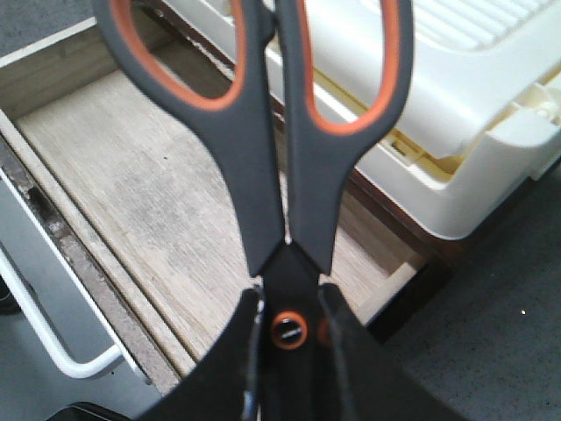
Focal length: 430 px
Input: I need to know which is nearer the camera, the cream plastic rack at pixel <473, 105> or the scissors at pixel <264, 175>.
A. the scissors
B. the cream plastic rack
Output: A
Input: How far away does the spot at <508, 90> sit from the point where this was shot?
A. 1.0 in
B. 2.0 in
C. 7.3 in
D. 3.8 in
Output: C
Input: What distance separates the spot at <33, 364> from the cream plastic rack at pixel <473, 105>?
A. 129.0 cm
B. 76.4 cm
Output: A
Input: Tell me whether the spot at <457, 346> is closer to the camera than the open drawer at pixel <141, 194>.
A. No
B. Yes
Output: A
